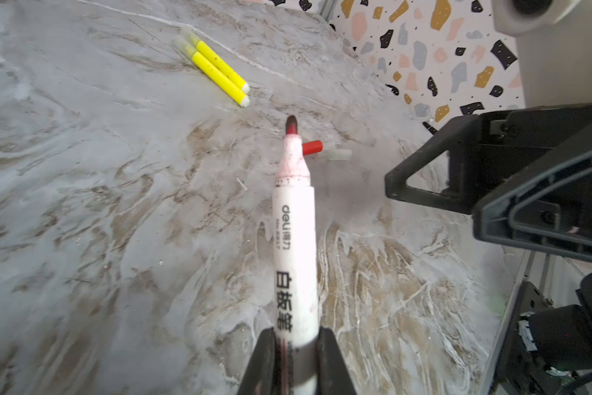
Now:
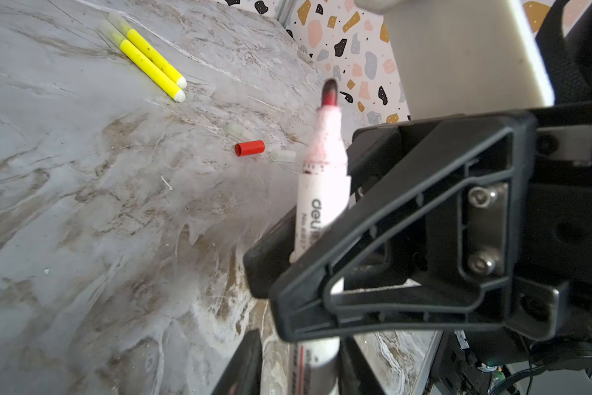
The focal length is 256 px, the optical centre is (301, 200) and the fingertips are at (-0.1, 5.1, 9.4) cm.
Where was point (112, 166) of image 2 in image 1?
[198, 170]
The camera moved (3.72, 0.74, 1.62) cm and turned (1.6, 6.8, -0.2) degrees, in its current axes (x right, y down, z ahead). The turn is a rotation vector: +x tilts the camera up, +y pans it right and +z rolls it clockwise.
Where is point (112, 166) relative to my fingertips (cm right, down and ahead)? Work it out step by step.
Same point in image 1: (198, 170)
Lens distortion: small
Without the rotation = (198, 170) rotated by (-1.6, -6.8, 0.2) degrees = (161, 175)
Parallax in x = 161 - 112 = 49 px
Pixels from centre = 161 - 301 = -140 px
Depth = (focal length · move right - pixels from centre · move ahead) / parallax = (256 · 3.72 - (-140) · 1.62) / 49 = (952.32 - (-226.8)) / 49 = 1179.12 / 49 = 24.1 cm
Right of the camera ≈ -17.8 cm
Down from the camera ≈ -3.0 cm
From the fingertips = (right, down, depth) - fingertips = (-17.8, -3.0, 24.1) - (-0.1, 5.1, 9.4) = (-17.7, -8.1, 14.7) cm
Between the fingers? no
